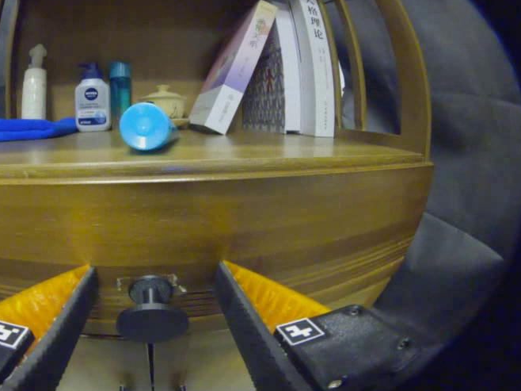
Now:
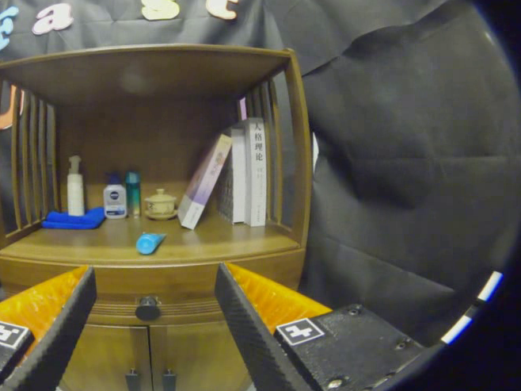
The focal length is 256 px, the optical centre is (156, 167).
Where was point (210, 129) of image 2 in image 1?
[233, 17]
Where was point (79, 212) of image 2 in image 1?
[36, 117]
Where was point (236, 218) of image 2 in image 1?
[288, 124]
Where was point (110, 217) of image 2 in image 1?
[84, 128]
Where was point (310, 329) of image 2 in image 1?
on the gripper
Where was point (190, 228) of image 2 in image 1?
[219, 130]
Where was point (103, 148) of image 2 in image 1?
[81, 38]
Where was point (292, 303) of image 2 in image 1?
on the gripper
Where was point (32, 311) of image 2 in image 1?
on the gripper
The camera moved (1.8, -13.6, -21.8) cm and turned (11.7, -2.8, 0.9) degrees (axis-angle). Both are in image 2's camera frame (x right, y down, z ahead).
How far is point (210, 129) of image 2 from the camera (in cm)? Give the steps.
In image 1: (233, 17)
Lens distortion: too large to triangulate
Estimated depth ≈ 69.9 cm
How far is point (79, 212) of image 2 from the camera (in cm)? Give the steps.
In image 1: (36, 117)
Lens distortion: too large to triangulate
Estimated depth ≈ 65.2 cm
